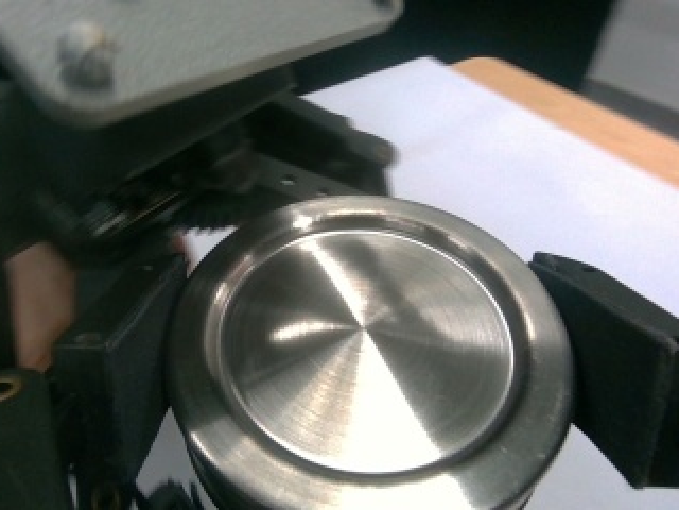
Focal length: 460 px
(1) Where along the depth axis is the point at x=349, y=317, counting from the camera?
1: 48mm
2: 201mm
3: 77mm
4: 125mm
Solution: 3
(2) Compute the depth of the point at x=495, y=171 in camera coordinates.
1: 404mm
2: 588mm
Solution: 1
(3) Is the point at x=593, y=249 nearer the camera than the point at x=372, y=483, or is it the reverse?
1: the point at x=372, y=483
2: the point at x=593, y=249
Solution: 1
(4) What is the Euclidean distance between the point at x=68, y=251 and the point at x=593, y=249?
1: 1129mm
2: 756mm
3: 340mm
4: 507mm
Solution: 3
